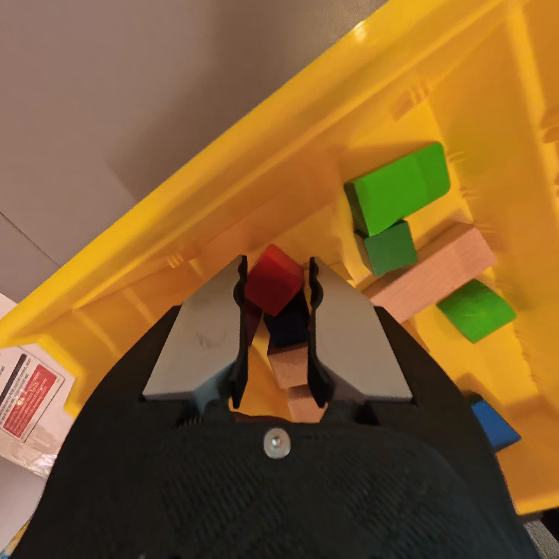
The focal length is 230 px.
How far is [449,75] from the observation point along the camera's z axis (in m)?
0.11

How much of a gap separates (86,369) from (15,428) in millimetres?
287

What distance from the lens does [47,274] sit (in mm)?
186

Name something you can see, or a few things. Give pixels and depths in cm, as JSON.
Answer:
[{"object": "red block", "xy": [273, 281], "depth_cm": 13.9}, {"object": "yellow box", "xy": [272, 169], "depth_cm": 8.2}]

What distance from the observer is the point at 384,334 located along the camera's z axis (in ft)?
0.27

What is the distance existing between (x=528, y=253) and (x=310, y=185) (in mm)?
124

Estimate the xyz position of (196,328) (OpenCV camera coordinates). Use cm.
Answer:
(-2.9, 1.7, 8.3)

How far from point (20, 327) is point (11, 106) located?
163mm

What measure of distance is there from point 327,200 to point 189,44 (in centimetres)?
11.5

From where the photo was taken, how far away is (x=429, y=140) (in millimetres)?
135

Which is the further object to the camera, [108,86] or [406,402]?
[108,86]

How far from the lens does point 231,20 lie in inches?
4.91

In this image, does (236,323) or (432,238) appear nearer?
(236,323)

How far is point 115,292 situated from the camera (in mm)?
119

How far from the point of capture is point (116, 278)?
9.7 cm

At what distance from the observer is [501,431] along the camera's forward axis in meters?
0.18

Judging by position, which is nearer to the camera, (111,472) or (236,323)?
(111,472)

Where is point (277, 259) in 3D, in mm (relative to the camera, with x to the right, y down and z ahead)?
(-1, -12, 140)
